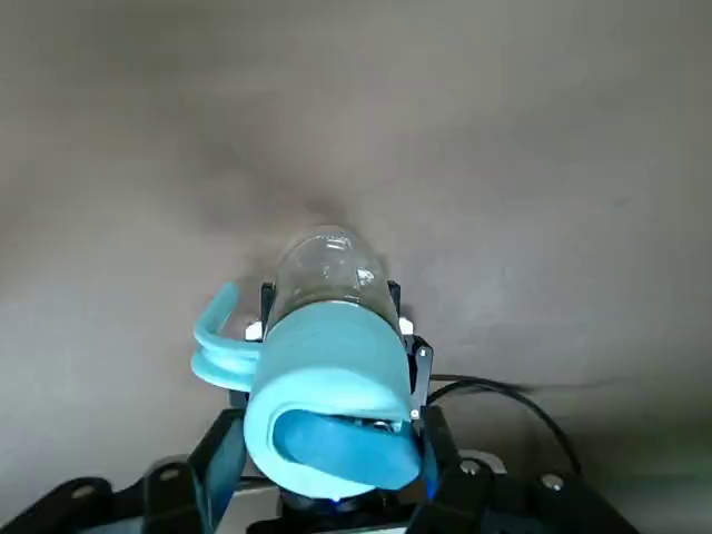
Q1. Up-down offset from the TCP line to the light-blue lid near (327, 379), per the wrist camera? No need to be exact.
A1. 0.02 m up

